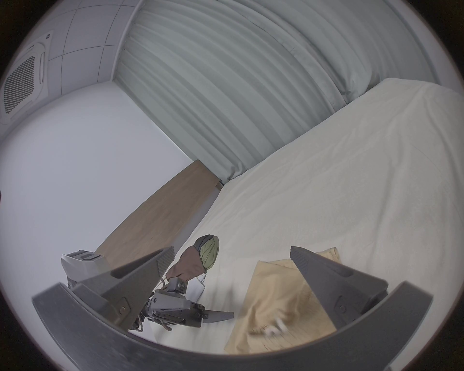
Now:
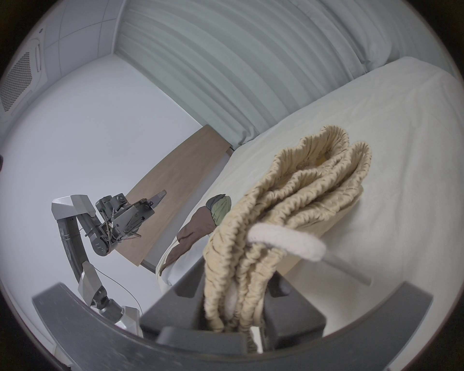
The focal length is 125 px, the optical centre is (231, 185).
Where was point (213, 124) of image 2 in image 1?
[203, 160]
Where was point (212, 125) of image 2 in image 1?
[202, 161]
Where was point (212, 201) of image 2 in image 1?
[201, 241]
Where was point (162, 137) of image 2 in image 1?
[153, 172]
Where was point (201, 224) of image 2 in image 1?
[190, 265]
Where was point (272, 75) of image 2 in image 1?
[258, 115]
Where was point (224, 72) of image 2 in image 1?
[214, 111]
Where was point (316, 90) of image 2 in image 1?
[299, 126]
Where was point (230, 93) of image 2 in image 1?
[219, 131]
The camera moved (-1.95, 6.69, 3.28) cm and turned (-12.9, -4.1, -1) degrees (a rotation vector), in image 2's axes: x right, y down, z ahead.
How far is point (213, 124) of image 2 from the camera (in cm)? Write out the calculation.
Same point in image 1: (203, 160)
Lens distortion: small
With the camera's turn undone = (203, 160) rotated by (12.9, 4.1, 1) degrees = (211, 129)
Disparity in y = 129 - 124 = 5 px, too small to triangulate
Depth: about 132.6 cm
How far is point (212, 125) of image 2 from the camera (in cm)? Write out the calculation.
Same point in image 1: (202, 161)
Lens distortion: small
With the camera's turn undone = (202, 161) rotated by (12.9, 4.1, 1) degrees = (210, 130)
Disparity in y = 130 - 125 = 5 px, too small to triangulate
Depth: about 133.9 cm
